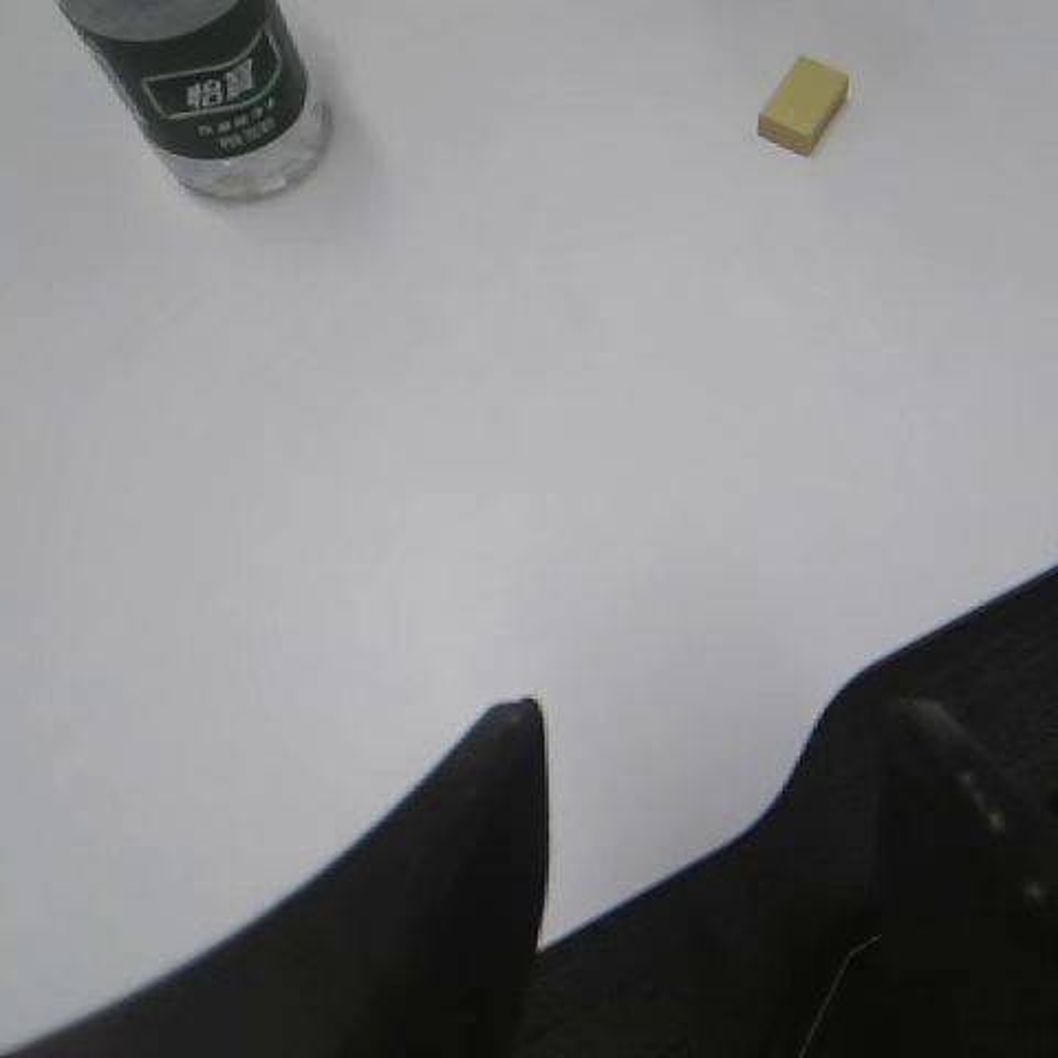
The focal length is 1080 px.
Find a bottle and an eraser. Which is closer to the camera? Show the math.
Bottle: at (203, 87), depth: about 32.5 cm
Eraser: at (801, 100), depth: about 38.5 cm
Compare the depths: 32.5 < 38.5
Closer to the camera: bottle
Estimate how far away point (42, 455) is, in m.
0.338
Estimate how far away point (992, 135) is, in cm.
39.4
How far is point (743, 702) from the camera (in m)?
0.313
